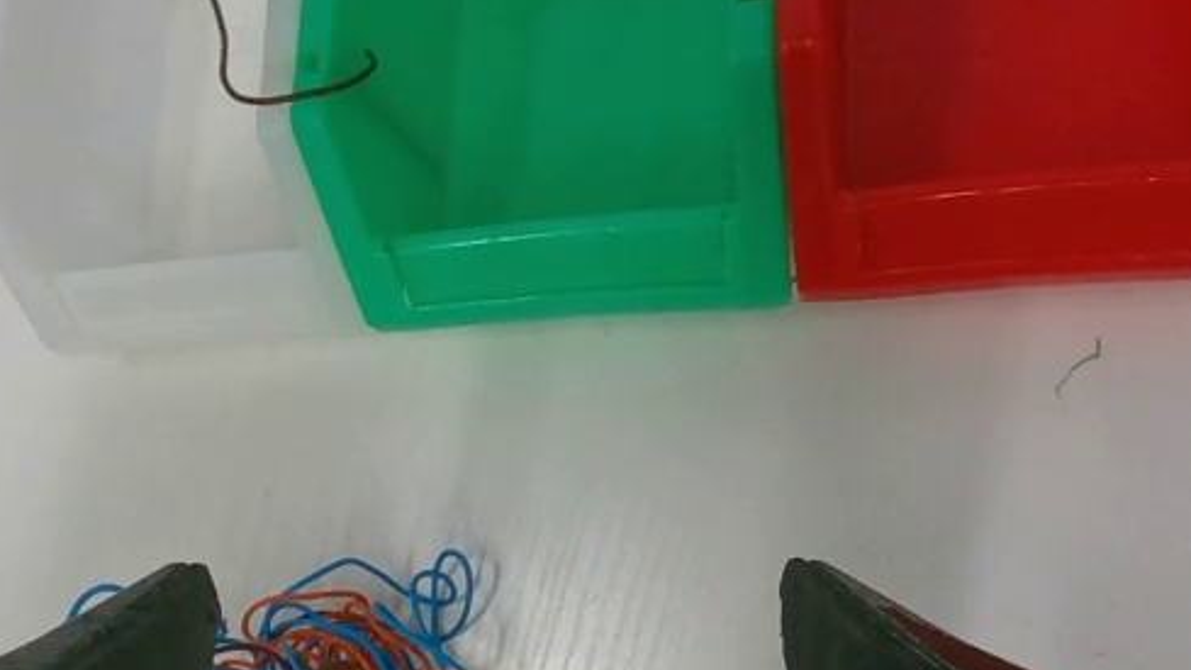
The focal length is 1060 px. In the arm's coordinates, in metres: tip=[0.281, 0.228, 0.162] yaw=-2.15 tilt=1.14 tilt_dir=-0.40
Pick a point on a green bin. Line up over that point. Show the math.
Green bin: at (549, 266)
Spot straight below the gripper: (695, 634)
Gap right in the picture: about -0.027 m
Gap up in the picture: about 0.096 m
Picture right, in the arm's axes = (cos(yaw), sin(yaw)) = (cos(-2.15), sin(-2.15)) = (-0.547, -0.837)
Picture up, in the arm's axes = (-sin(yaw), cos(yaw)) = (0.837, -0.547)
Move = gap right * picture right + gap up * picture up = -0.027 * (-0.547, -0.837) + 0.096 * (0.837, -0.547) = (0.095, -0.030) m
New position = tip + move = (0.281, 0.228) + (0.095, -0.030) = (0.376, 0.198) m
Distance to move = sqrt(0.095^2 + (-0.030)^2) = 0.100 m
Lined up before moving (within 0.02 m)? 0.100 >= 0.02, so no
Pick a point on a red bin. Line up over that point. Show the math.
Red bin: at (1060, 239)
Spot straight below the gripper: (695, 634)
Gap right in the picture: about 0.095 m
Gap up in the picture: about 0.086 m
Picture right, in the arm's axes = (cos(yaw), sin(yaw)) = (cos(-2.15), sin(-2.15)) = (-0.547, -0.837)
Picture up, in the arm's axes = (-sin(yaw), cos(yaw)) = (0.837, -0.547)
Move = gap right * picture right + gap up * picture up = 0.095 * (-0.547, -0.837) + 0.086 * (0.837, -0.547) = (0.020, -0.127) m
New position = tip + move = (0.281, 0.228) + (0.020, -0.127) = (0.301, 0.101) m
Distance to move = sqrt(0.020^2 + (-0.127)^2) = 0.129 m
Lined up before moving (within 0.02 m)? 0.129 >= 0.02, so no
